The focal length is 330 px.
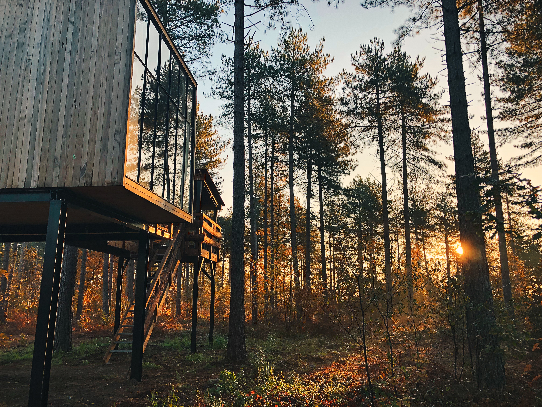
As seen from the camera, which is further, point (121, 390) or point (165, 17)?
point (165, 17)

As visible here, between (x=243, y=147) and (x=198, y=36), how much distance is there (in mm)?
6838

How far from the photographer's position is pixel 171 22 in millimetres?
13086

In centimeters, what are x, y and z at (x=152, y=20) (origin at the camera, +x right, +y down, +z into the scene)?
(-219, -338, 610)

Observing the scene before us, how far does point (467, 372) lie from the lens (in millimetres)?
7148

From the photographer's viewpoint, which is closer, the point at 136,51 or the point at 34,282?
the point at 136,51

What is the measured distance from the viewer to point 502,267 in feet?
43.2

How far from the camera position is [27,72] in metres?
4.97

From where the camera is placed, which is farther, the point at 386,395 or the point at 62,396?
the point at 62,396

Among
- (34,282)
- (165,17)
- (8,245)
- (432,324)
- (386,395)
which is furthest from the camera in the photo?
(34,282)

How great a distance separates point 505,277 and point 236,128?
12.0 m

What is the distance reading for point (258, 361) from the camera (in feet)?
27.8

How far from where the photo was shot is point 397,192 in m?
22.7

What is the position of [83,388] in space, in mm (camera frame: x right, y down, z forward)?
(-3506, 3466, 6168)

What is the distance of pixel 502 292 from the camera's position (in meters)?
20.0

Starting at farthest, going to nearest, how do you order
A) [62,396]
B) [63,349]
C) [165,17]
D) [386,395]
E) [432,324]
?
[432,324] → [165,17] → [63,349] → [62,396] → [386,395]

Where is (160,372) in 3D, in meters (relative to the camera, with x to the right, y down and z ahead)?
(-2.51, 3.84, 7.48)

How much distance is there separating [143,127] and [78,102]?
1.10 m

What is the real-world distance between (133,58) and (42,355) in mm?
4381

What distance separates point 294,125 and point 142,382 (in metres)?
15.8

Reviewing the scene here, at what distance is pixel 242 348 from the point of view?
8562 millimetres

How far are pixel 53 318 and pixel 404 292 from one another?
5745 mm

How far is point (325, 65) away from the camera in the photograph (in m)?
19.4
